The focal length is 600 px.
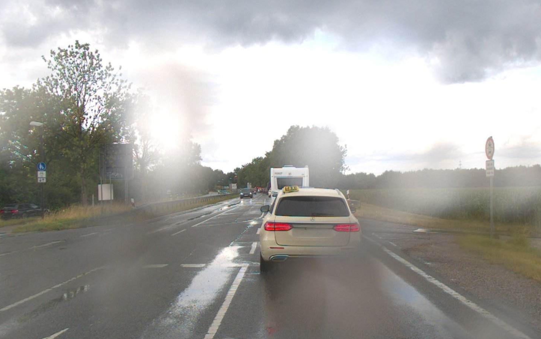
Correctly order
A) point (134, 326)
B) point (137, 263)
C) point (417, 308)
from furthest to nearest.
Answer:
point (137, 263)
point (417, 308)
point (134, 326)

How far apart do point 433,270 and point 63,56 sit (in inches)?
1637

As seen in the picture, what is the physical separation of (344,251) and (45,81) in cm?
4049

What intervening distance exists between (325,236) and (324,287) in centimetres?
83

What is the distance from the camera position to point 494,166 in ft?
54.3

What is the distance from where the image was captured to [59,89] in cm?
4571

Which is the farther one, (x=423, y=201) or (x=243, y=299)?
(x=423, y=201)

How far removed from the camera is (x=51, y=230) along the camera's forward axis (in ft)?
87.3

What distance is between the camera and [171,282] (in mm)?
10143

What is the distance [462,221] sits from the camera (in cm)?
3140

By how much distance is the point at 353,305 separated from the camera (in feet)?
26.0

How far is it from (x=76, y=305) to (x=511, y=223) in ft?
78.4

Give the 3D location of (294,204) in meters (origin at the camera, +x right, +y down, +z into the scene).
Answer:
(0.40, 0.55, 9.96)

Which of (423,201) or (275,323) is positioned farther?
(423,201)

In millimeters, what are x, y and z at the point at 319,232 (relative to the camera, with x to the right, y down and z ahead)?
(818, 995, 10023)

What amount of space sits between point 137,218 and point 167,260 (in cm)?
1970

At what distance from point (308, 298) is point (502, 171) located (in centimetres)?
884

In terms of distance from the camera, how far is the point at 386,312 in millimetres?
7541

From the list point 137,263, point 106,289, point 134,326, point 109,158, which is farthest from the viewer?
point 109,158

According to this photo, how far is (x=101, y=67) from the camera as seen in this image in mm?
46392

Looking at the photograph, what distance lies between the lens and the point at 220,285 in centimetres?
967

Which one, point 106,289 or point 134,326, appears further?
point 106,289

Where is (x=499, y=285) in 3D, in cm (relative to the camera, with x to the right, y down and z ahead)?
(385, 186, 1000)
